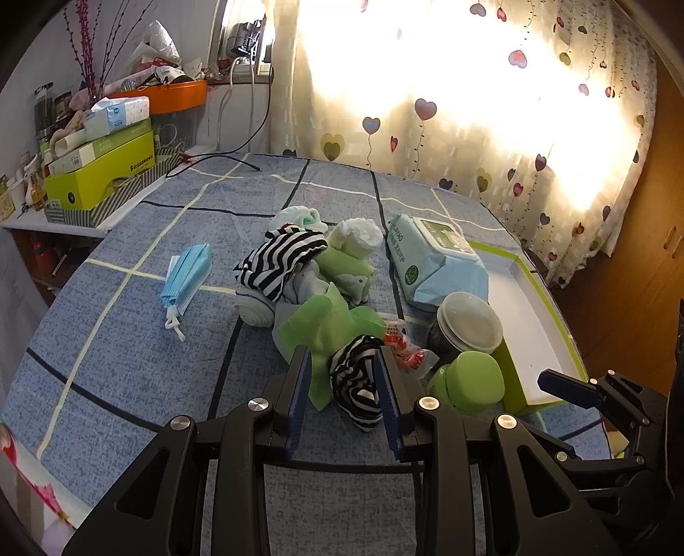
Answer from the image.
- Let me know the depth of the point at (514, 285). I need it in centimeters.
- Looking through the camera, the point at (514, 285) is about 38.7 centimeters away.
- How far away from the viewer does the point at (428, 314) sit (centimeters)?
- The range from the camera to the point at (428, 314) is 29.0 centimeters.
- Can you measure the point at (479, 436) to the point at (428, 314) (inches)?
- The distance separating the point at (479, 436) and the point at (428, 314) is roughly 9.2 inches.
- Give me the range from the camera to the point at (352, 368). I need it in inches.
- The point at (352, 368) lies at roughly 7.4 inches from the camera.
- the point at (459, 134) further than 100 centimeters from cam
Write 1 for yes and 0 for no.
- 0
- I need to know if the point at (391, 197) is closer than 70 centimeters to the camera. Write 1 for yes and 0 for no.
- 1
